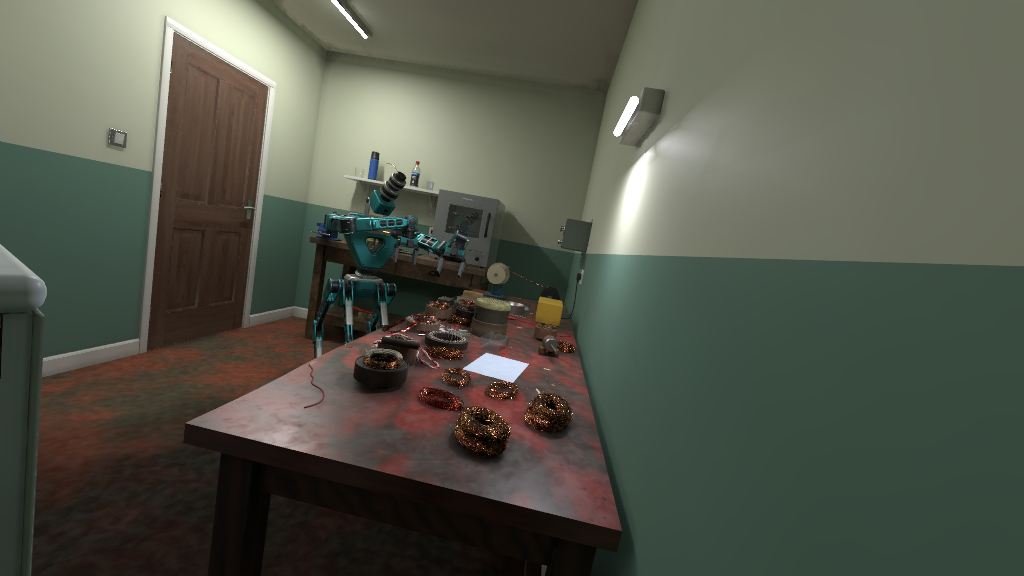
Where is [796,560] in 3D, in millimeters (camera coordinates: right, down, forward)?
(184, 176, 251)

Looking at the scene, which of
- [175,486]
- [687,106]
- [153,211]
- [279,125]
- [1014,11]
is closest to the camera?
[1014,11]

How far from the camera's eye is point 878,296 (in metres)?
0.229

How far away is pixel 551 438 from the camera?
0.787 meters

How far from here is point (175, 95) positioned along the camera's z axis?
2.403 metres

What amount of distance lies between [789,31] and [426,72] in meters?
3.801

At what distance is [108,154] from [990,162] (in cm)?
317.4

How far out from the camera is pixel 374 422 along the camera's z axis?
0.720m

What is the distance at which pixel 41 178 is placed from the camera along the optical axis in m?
1.865

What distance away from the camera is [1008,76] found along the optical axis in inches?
7.15

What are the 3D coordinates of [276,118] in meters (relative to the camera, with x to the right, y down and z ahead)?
(-1.966, -1.415, 3.236)

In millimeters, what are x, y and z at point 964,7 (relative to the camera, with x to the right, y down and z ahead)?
(246, -152, 210)

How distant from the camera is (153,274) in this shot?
2.485m

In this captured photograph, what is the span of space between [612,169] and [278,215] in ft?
10.061

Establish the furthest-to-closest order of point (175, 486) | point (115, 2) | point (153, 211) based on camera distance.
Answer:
point (153, 211) > point (115, 2) > point (175, 486)

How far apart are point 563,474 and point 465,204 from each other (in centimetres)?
273.3

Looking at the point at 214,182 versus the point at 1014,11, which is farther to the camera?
the point at 214,182

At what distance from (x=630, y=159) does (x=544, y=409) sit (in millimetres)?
907

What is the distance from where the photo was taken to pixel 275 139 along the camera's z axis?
327.0 centimetres

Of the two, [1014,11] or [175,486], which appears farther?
[175,486]

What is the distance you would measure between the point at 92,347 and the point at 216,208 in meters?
1.139

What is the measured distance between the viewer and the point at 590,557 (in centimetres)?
59.2

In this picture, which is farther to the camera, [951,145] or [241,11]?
[241,11]
